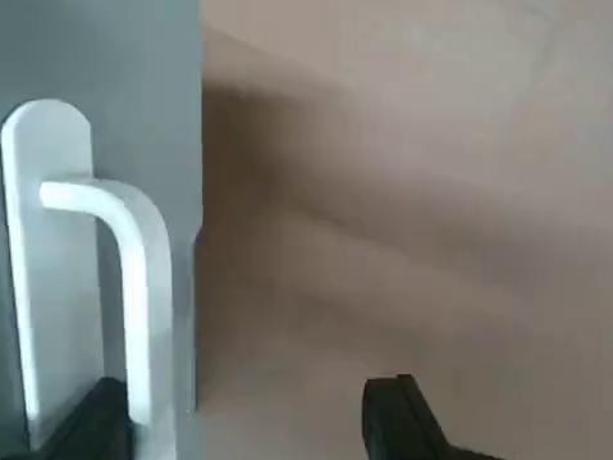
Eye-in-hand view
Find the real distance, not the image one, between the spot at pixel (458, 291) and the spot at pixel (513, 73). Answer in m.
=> About 0.15 m.
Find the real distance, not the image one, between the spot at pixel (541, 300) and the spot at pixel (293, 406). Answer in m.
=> About 0.21 m.
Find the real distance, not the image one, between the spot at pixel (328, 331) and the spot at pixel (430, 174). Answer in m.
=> About 0.14 m.
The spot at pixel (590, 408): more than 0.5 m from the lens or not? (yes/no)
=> No.
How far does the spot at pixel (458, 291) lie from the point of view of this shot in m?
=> About 0.36 m.
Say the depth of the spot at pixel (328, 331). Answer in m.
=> About 0.39 m.
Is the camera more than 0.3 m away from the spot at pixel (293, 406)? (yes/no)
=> Yes.
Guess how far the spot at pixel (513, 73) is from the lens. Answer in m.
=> About 0.32 m.
